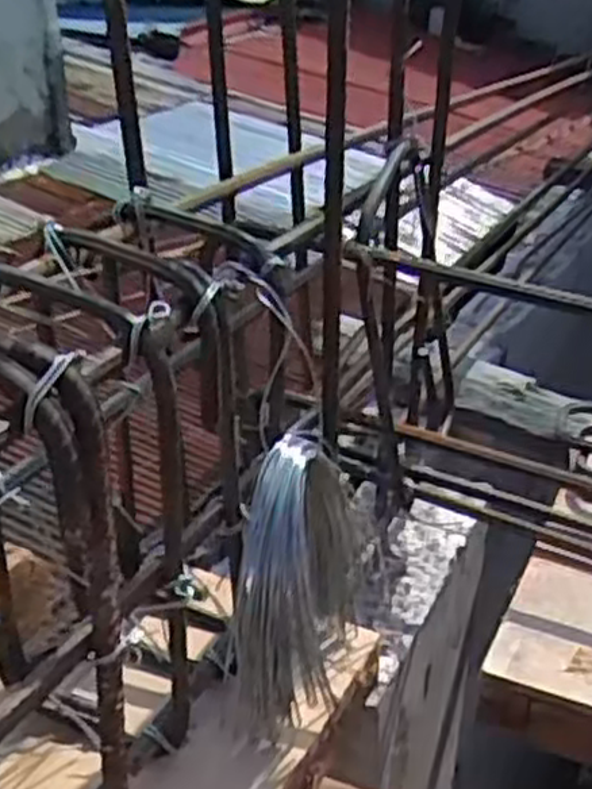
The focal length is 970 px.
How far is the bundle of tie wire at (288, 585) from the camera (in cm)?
63.2
